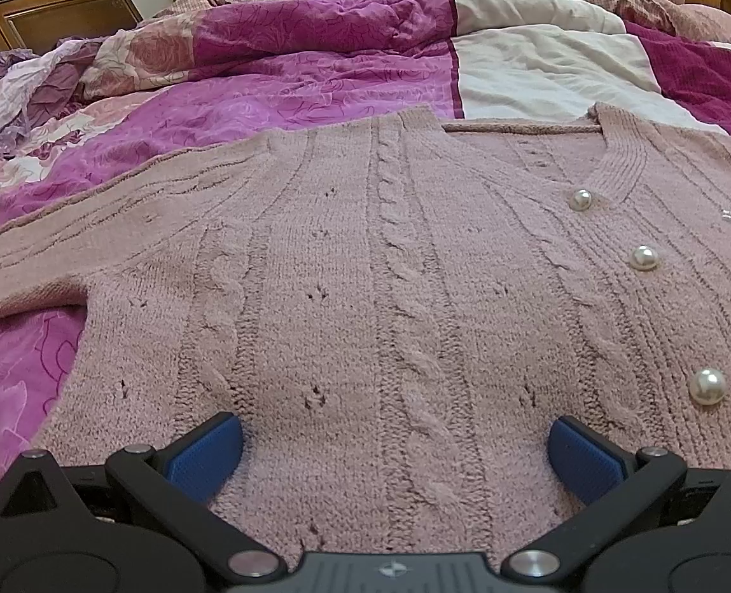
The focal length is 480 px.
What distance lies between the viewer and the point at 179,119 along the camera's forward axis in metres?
0.46

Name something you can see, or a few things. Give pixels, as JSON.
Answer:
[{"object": "dusty-pink cable-knit cardigan", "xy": [396, 269]}]

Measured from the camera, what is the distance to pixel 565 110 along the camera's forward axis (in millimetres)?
383

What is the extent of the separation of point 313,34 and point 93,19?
49.47 inches

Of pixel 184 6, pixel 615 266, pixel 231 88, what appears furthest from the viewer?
pixel 184 6

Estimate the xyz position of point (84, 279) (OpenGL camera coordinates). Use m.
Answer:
(-0.127, 0.008, -0.188)

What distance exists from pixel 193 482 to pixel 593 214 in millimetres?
219

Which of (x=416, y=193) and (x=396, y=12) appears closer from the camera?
(x=416, y=193)

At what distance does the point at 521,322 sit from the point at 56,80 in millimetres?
818

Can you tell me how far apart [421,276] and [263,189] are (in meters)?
0.12

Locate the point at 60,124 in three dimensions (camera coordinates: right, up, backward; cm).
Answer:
(-45.1, 25.4, -56.1)

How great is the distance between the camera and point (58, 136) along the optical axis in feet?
1.71

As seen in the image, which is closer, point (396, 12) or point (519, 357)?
point (519, 357)

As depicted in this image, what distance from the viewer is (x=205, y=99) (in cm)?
53.7

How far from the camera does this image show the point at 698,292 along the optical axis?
0.16 meters

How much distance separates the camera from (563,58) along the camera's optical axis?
1.736 ft

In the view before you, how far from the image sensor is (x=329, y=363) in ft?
0.51

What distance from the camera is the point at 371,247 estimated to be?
21.3cm
